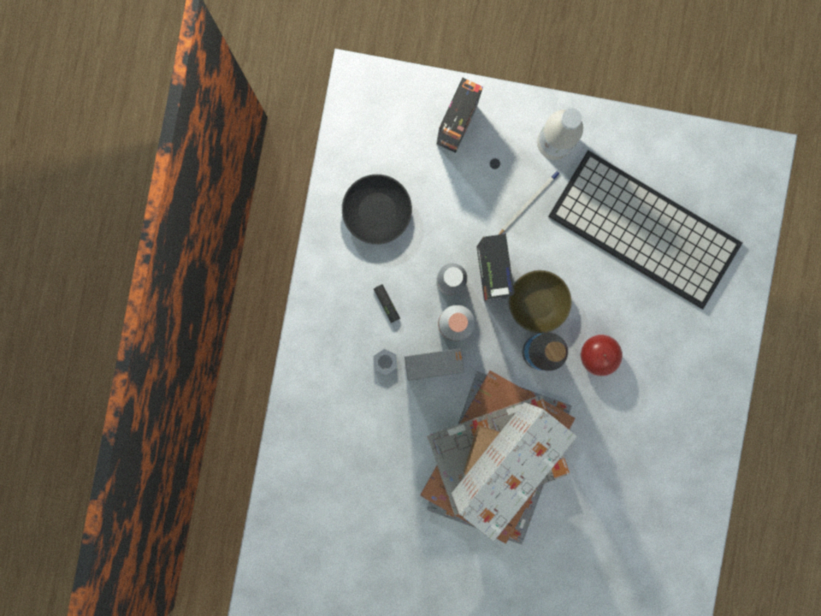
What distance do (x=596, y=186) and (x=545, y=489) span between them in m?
0.512

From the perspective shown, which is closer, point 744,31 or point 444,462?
point 444,462

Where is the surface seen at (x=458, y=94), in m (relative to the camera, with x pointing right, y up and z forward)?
(0.075, 0.332, 2.117)

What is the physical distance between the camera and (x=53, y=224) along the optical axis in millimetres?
3203

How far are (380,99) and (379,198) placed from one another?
16.6cm

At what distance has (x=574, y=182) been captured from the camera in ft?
7.436

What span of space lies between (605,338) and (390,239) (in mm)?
389

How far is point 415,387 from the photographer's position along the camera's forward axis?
2.266m

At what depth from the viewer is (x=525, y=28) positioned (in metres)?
3.228

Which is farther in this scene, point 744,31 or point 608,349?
point 744,31

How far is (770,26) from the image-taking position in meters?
3.233

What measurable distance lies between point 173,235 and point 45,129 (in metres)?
1.084

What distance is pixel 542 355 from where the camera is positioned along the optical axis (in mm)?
2089

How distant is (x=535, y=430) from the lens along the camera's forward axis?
186.0cm

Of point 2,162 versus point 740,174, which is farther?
point 2,162

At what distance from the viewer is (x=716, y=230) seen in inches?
89.19

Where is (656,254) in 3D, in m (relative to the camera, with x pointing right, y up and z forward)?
(0.408, 0.089, 2.260)
